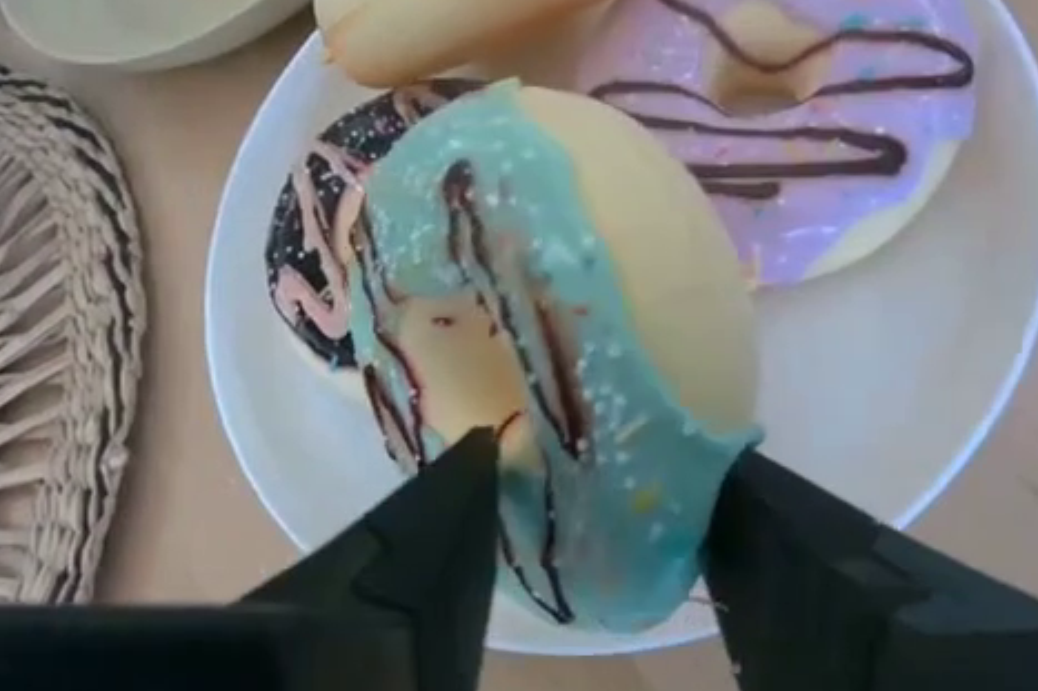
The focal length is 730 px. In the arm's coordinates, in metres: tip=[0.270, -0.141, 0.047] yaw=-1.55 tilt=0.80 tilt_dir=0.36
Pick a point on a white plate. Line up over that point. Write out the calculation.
White plate: at (896, 341)
Where the gripper would land: (591, 481)
Gap right in the image ≈ 0.053 m
Gap up in the image ≈ 0.032 m
Image right, in the arm's axes = (cos(yaw), sin(yaw)) = (cos(-1.55), sin(-1.55)) = (0.021, -1.000)
Image up, in the arm's axes = (-sin(yaw), cos(yaw)) = (1.000, 0.021)
Move = gap right × image right + gap up × image up = 0.053 × (0.021, -1.000) + 0.032 × (1.000, 0.021) = (0.033, -0.052) m
Goal = tip + move = (0.270, -0.141) + (0.033, -0.052) = (0.303, -0.193) m
Distance to move = √(0.033² + (-0.052)²) = 0.062 m
Lined up before moving (within 0.02 m)? 0.062 ≥ 0.02, so no
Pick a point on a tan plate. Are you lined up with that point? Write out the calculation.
Tan plate: at (136, 16)
Where the gripper would land: (591, 481)
Gap right in the image ≈ -0.175 m
Gap up in the image ≈ 0.195 m
Image right, in the arm's axes = (cos(yaw), sin(yaw)) = (cos(-1.55), sin(-1.55)) = (0.021, -1.000)
Image up, in the arm's axes = (-sin(yaw), cos(yaw)) = (1.000, 0.021)
Move = gap right × image right + gap up × image up = -0.175 × (0.021, -1.000) + 0.195 × (1.000, 0.021) = (0.191, 0.179) m
Goal = tip + move = (0.270, -0.141) + (0.191, 0.179) = (0.461, 0.038) m
Distance to move = √(0.191² + 0.179²) = 0.262 m
Lined up (within 0.02 m)? 0.262 ≥ 0.02, so no
